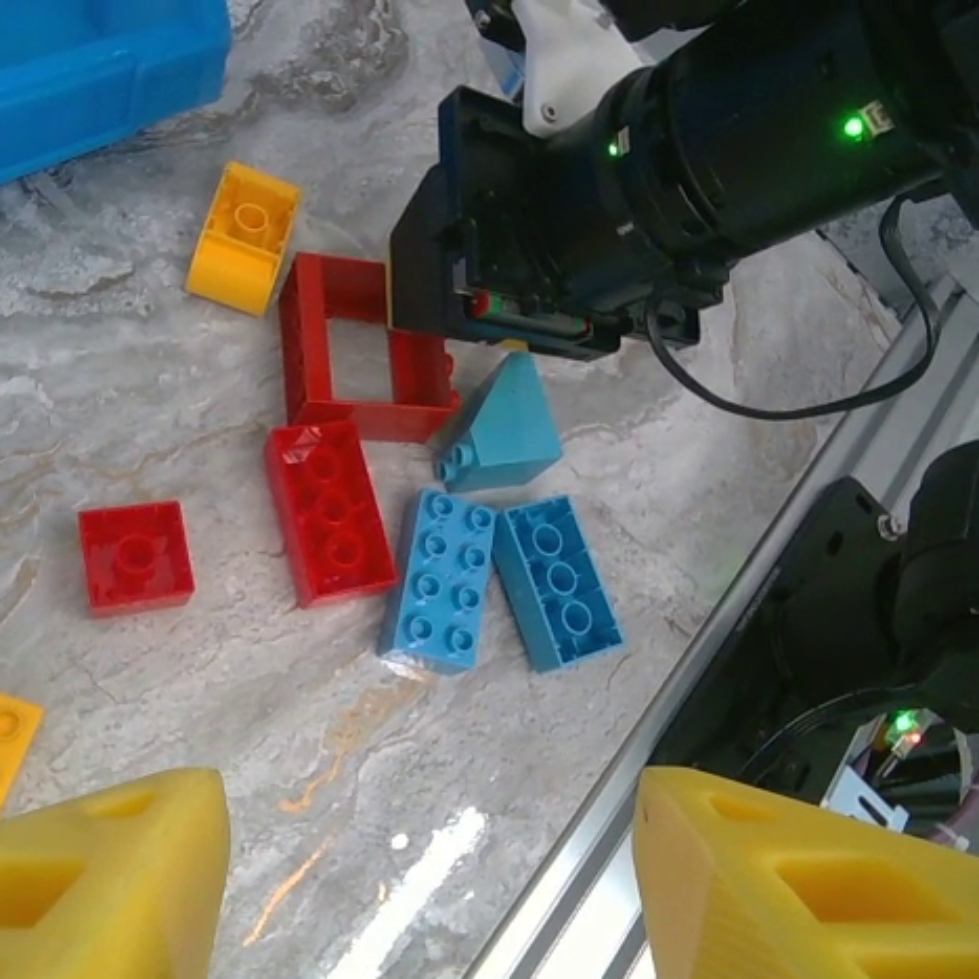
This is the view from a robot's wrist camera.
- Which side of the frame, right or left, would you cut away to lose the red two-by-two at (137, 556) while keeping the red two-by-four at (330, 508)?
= left
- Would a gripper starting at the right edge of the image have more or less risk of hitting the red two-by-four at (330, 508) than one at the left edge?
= less
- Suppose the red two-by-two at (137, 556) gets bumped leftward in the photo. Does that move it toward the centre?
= no
